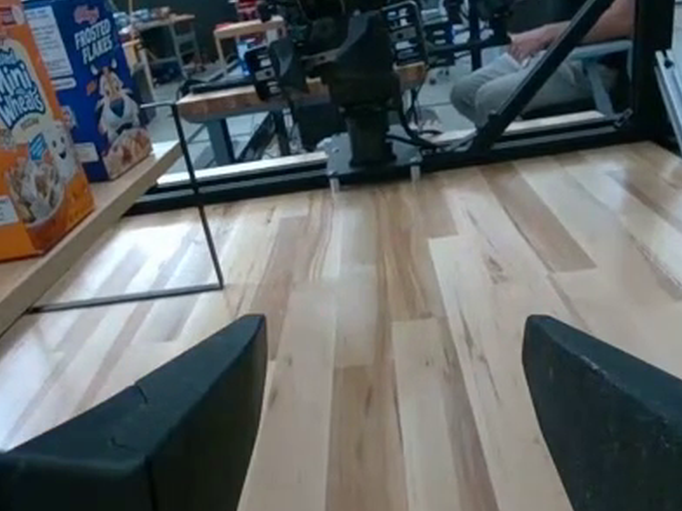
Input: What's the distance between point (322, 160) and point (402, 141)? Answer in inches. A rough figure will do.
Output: That's roughly 5 in.
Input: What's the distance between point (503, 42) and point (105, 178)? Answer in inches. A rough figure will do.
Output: That's roughly 66 in.
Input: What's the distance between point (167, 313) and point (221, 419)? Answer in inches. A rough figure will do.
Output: That's roughly 18 in.
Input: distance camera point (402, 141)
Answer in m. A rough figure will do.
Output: Looks like 0.78 m.
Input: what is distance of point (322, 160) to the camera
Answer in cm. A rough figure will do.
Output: The camera is 82 cm from point (322, 160).
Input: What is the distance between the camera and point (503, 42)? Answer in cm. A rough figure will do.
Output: Approximately 178 cm.
